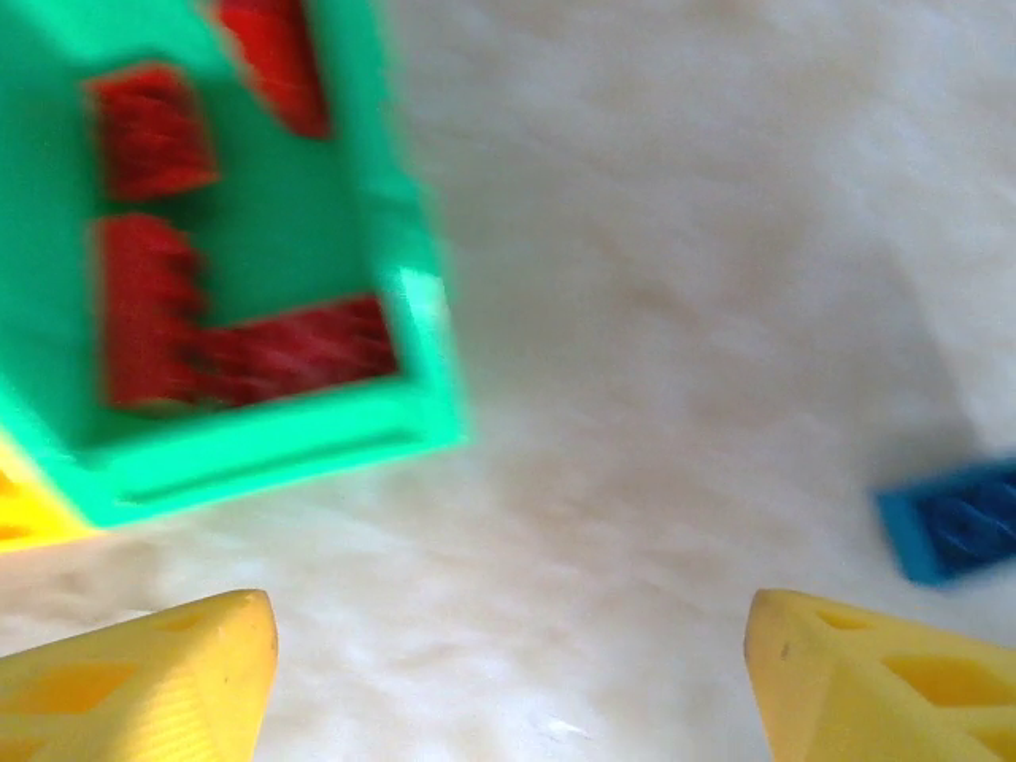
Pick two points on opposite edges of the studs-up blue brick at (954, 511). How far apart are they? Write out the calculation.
Real size ≈ 3.0 cm
Edge pixels: (944, 475), (971, 571)
Size in pixels = √((971 - 944)² + (571 - 475)²) = 100 px
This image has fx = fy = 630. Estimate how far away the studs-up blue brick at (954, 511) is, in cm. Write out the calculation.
Distance = focal length · real size / size in pixels = 630 · 3.0 / 100 = 18.9 cm
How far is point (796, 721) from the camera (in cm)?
8.0
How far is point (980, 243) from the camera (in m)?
0.233
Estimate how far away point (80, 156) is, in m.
0.213
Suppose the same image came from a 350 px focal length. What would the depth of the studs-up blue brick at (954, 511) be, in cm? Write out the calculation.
Distance = focal length · real size / size in pixels = 350 · 3.0 / 100 = 10.5 cm
